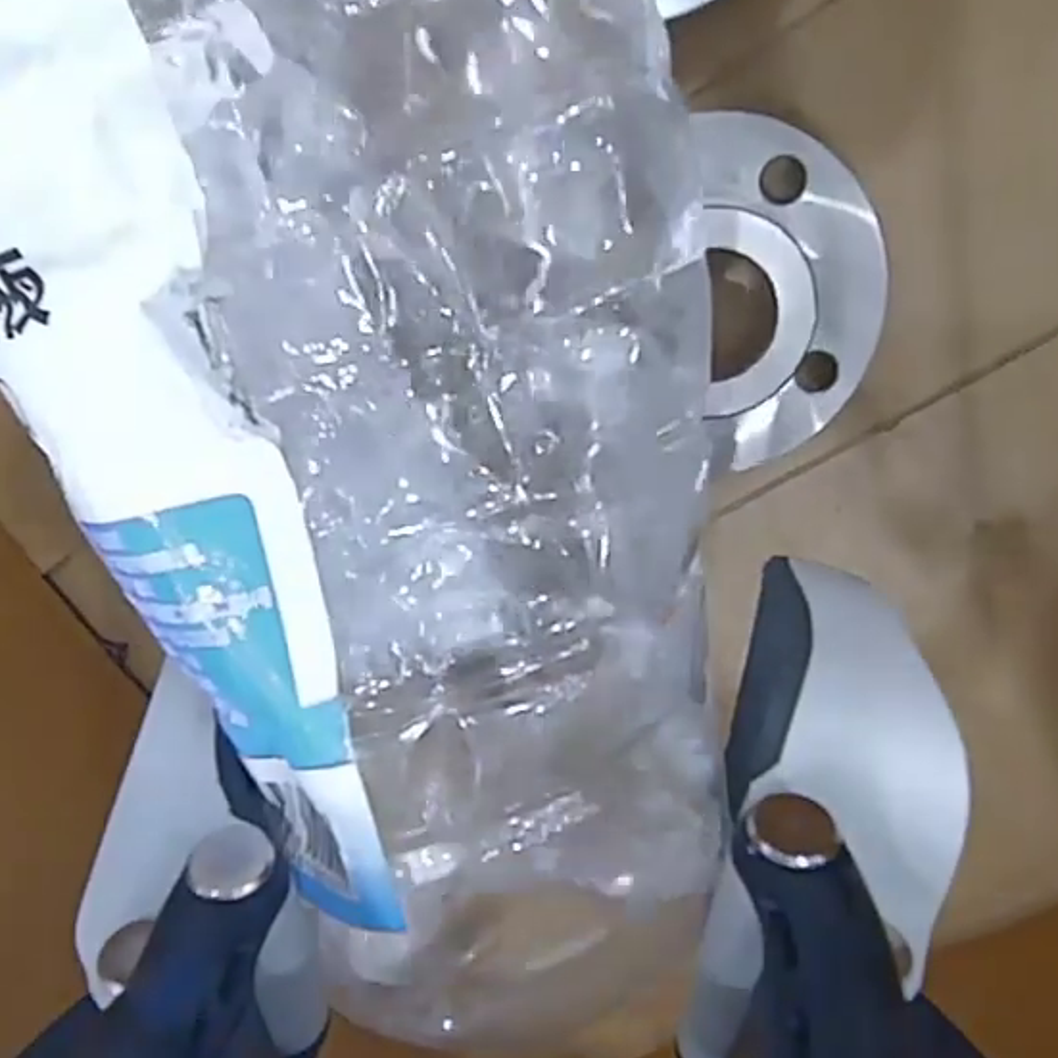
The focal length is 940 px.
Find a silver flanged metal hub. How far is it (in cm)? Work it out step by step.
Pixel: (790, 229)
Endpoints: (787, 124), (800, 444)
Apparent span = sqrt((800 - 787)^2 + (444 - 124)^2) = 320 px
Physical span ≈ 5.2 cm
Depth = focal length * physical span / apparent span = 940 * 5.2 / 320 = 15.3 cm
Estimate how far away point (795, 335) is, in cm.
15.4
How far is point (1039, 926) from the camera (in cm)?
18.7
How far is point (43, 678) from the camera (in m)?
0.184
